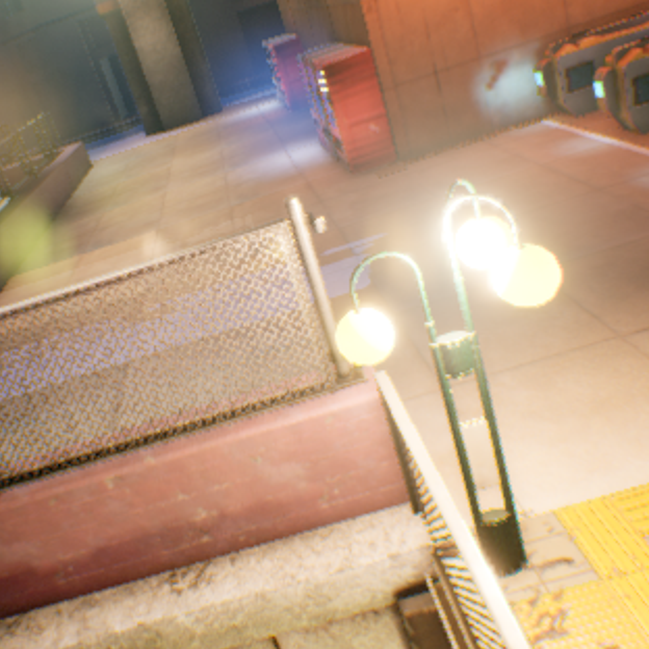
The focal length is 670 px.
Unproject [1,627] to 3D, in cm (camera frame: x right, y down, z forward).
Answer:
(-223, 205, 454)

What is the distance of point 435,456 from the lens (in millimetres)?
5137

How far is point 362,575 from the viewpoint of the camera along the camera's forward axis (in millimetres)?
4426

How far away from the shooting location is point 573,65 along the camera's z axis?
1102 cm

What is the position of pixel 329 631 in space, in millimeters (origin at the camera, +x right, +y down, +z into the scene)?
(-8, 2041, 4824)

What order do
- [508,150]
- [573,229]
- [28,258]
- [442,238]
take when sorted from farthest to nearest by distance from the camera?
[28,258] > [508,150] > [442,238] > [573,229]

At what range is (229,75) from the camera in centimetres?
3373

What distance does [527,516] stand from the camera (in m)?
4.49

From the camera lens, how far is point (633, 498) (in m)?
4.43

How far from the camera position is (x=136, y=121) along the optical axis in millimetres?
32239

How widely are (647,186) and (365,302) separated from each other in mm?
3683

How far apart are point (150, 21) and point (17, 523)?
21.5 meters

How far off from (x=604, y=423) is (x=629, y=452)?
32cm

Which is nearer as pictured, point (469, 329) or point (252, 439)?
point (469, 329)

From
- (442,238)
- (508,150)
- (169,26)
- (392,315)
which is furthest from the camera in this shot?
(169,26)

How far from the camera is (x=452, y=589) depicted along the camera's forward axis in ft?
13.4

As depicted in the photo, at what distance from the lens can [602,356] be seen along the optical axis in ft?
18.7

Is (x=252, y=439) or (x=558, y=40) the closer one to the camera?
(x=252, y=439)

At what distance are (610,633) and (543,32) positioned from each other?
10240 mm

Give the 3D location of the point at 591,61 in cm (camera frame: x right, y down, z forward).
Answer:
(423, -429, 1105)

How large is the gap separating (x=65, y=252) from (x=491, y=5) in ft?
29.6

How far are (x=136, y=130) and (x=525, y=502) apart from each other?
96.2 ft
